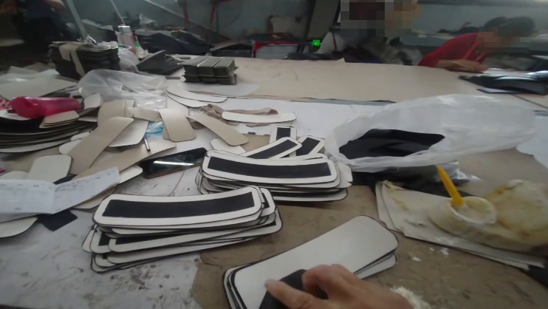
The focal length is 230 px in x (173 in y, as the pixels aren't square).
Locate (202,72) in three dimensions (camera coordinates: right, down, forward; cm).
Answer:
(-33.9, -51.1, 105.8)

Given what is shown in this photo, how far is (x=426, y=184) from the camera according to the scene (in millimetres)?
551

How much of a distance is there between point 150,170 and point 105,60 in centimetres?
93.4

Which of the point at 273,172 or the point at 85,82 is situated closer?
the point at 273,172

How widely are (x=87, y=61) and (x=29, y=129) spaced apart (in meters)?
0.687

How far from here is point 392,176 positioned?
0.546 meters

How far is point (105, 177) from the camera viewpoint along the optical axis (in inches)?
17.35

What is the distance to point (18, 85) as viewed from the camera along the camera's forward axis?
2.659 ft

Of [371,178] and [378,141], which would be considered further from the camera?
[378,141]

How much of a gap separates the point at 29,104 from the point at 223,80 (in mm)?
746

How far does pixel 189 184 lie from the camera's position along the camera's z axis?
480mm

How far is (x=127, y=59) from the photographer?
108.9 centimetres

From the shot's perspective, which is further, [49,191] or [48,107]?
[48,107]

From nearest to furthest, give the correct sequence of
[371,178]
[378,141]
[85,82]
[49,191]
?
[49,191] < [371,178] < [378,141] < [85,82]

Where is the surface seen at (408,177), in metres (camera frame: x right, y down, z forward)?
(0.286, 0.067, 0.545)

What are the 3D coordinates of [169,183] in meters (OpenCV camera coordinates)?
(-0.226, 0.083, 0.475)

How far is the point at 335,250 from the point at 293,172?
17.4 centimetres

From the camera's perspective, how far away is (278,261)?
330 mm

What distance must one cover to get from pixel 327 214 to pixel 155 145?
0.470 m

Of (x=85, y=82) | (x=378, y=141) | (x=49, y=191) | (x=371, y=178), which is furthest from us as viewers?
(x=85, y=82)

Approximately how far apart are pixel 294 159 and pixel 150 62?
1231mm

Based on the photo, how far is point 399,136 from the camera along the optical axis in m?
0.642

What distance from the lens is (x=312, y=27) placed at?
3.593 meters
